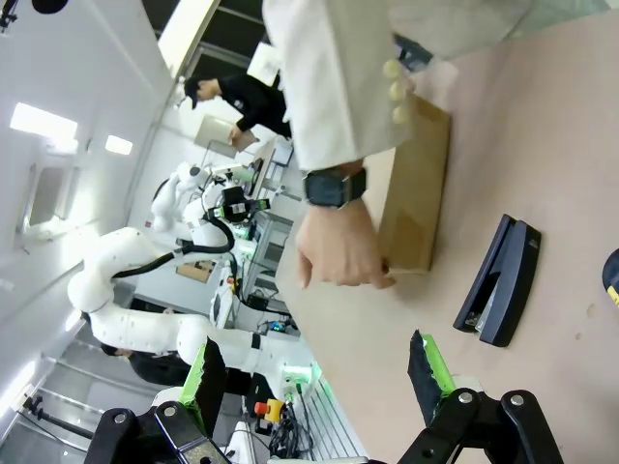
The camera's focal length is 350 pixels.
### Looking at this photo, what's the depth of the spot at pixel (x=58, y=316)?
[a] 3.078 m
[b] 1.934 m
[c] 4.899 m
a

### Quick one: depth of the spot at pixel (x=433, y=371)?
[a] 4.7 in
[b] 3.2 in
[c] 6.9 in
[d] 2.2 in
a

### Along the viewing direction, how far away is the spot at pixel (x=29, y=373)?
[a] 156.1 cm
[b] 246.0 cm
b

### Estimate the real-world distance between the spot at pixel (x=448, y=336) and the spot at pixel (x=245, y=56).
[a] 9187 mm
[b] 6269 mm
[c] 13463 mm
b

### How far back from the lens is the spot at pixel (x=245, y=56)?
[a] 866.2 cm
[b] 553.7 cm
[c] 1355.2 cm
b

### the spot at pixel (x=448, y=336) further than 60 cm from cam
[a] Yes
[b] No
b

